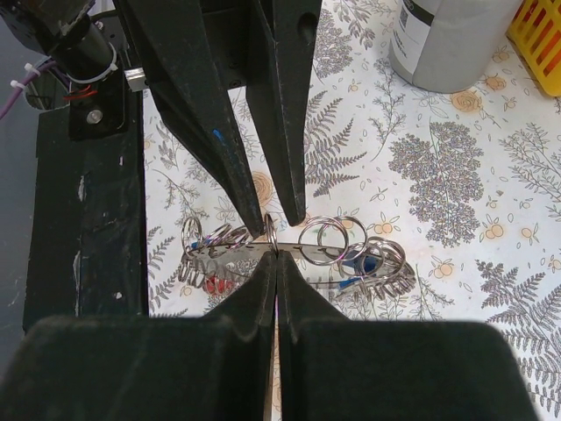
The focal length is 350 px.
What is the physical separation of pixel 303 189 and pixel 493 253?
236 mm

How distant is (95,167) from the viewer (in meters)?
0.383

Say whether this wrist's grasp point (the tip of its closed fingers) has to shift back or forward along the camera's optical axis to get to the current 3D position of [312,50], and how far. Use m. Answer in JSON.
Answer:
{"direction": "back", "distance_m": 0.024}

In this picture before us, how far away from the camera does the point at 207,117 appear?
0.121 meters

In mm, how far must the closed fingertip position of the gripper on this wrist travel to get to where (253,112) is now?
67

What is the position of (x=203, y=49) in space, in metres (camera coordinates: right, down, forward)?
(-0.025, -0.053, 0.110)

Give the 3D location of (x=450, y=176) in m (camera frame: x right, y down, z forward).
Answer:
(0.163, -0.036, 0.328)

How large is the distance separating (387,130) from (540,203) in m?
0.154

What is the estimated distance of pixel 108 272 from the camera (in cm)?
33.6

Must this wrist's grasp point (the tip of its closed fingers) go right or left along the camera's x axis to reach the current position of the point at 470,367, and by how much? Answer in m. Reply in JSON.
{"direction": "right", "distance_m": 0.018}

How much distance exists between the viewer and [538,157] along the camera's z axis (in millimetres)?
324

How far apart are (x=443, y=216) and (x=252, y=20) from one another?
0.858 feet

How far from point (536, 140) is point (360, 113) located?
0.170 meters

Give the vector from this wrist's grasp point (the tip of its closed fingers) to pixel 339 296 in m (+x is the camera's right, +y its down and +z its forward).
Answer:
(0.053, 0.053, 0.153)

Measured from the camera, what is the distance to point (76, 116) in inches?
16.00

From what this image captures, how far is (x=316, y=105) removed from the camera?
0.376 meters

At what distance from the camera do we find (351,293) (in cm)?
30.1

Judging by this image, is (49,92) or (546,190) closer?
(546,190)

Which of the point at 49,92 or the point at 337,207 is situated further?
the point at 49,92

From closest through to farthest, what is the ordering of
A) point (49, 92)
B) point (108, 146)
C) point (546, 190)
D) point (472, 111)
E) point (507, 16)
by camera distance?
point (507, 16)
point (546, 190)
point (472, 111)
point (108, 146)
point (49, 92)

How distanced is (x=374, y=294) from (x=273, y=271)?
20.8cm

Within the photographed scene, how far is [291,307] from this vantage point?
0.085 meters

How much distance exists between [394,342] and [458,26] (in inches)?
13.21

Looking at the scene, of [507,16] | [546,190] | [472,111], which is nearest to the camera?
[507,16]

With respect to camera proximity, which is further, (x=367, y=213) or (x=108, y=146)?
(x=108, y=146)

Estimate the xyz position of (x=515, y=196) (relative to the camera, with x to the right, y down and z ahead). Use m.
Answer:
(0.216, -0.017, 0.314)

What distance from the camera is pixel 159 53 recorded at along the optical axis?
0.105m
